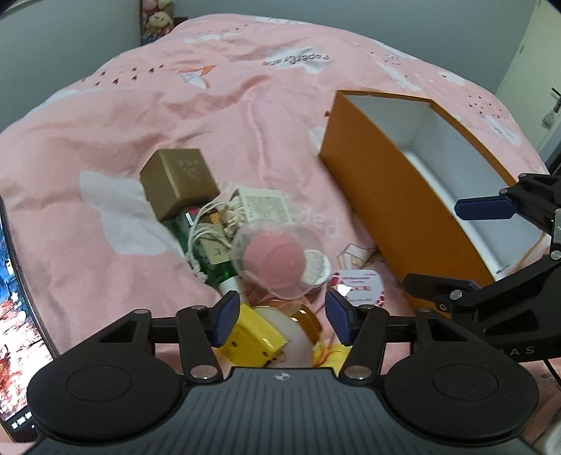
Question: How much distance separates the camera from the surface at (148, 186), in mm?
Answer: I'd say 234mm.

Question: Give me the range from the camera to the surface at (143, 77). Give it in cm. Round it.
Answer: Around 39cm.

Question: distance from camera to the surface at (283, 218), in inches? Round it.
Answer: I'd estimate 11in.

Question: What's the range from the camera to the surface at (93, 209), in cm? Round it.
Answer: 17cm.

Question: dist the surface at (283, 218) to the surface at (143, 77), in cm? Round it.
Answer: About 41cm.

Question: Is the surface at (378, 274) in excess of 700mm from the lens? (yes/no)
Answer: No.

